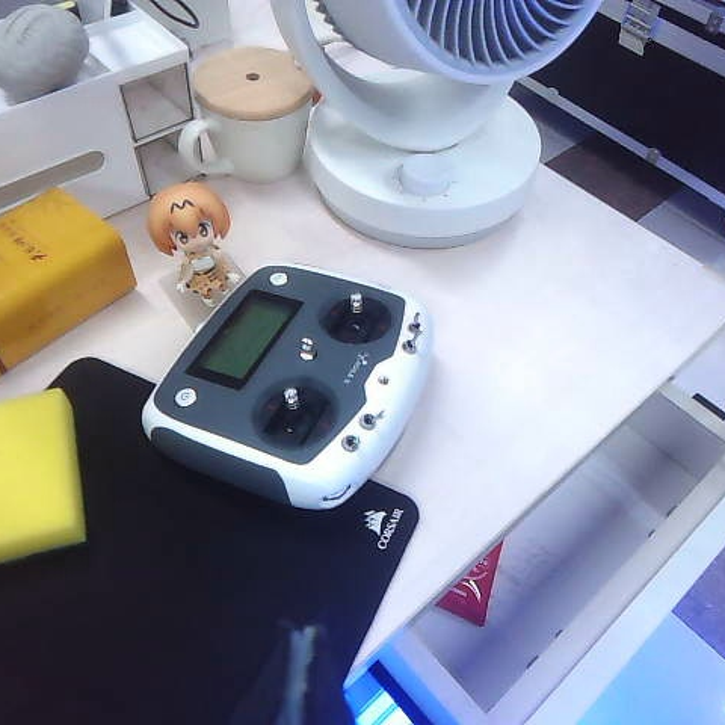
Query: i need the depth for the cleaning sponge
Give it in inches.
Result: 16.0
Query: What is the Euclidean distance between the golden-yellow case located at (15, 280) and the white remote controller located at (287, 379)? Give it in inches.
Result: 7.9
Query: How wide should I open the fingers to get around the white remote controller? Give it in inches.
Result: 6.2
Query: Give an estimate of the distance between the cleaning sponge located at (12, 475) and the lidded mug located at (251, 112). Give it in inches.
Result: 13.2
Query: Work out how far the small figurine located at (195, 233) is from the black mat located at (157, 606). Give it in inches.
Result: 9.6
